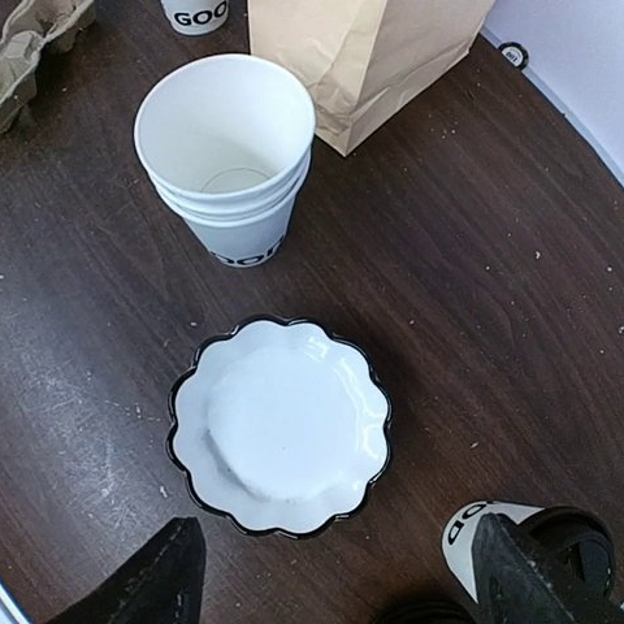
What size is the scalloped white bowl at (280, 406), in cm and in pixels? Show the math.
Actual size ≈ 13.4 cm
Edges: (174, 423), (387, 430)
Apparent size = √((387 − 174)² + (430 − 423)²) = 213 px
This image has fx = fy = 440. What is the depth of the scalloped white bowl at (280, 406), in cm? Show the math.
Distance = focal length × actual size / apparent size = 440 × 13.4 / 213 = 27.7 cm
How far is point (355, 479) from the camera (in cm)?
27.4
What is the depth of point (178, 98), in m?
0.20
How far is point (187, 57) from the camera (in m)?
0.37
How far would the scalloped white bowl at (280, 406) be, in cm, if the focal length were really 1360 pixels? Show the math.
Distance = focal length × actual size / apparent size = 1360 × 13.4 / 213 = 85.6 cm
